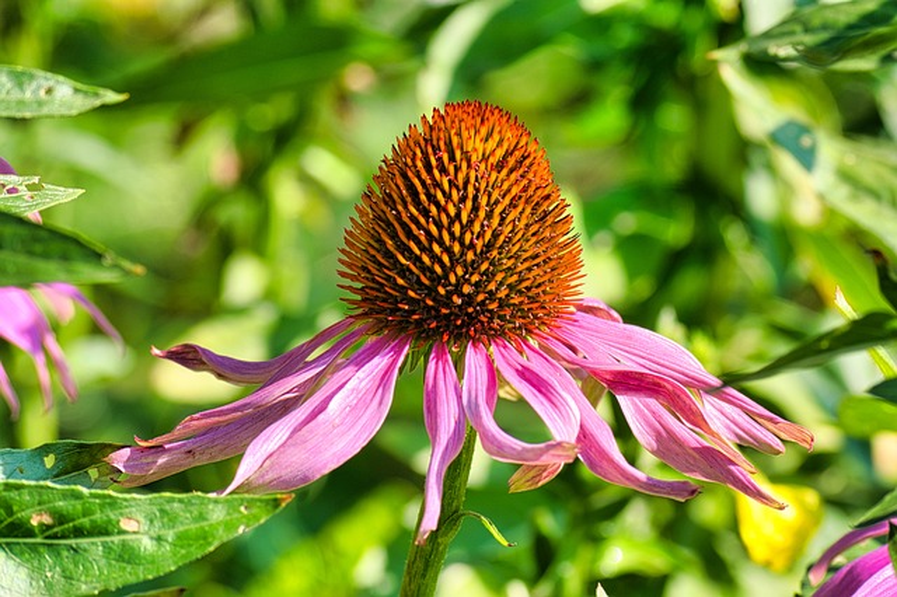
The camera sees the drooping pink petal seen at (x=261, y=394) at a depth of 26.2 centimetres.
